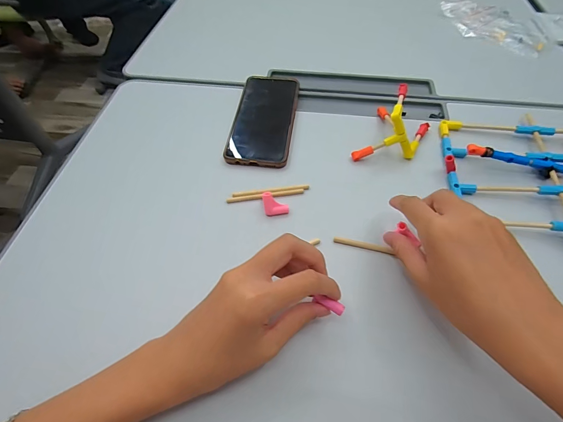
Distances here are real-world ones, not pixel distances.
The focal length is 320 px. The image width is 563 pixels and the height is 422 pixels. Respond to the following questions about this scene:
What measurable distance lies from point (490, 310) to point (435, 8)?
0.61 metres

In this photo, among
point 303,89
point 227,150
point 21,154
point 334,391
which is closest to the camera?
point 334,391

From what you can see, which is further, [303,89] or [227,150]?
[303,89]

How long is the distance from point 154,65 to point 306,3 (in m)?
0.33

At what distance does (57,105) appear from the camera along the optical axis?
1.49 meters

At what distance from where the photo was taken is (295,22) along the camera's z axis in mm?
631

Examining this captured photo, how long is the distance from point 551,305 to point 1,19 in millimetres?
2328

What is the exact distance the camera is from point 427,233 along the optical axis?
0.738 ft

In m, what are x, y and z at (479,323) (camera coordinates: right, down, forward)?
(0.124, 0.070, 0.197)

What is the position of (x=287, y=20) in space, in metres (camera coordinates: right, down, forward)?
(0.011, -0.379, 0.628)

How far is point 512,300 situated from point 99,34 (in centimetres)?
229.7

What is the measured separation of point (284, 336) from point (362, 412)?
0.10 meters

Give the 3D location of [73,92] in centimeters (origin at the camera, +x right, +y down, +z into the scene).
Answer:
(-99.3, -56.8, 151.4)

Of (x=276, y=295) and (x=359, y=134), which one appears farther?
(x=359, y=134)

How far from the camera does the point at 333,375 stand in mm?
265

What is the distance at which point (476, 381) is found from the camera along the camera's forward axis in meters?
0.25

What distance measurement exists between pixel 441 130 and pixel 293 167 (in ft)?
0.63

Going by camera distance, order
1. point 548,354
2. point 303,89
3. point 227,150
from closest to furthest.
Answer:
point 548,354 → point 227,150 → point 303,89

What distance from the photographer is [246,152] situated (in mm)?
375

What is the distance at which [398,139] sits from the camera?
14.14 inches

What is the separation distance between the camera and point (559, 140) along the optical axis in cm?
39.6

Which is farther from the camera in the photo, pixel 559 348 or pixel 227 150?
pixel 227 150

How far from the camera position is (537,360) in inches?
6.96
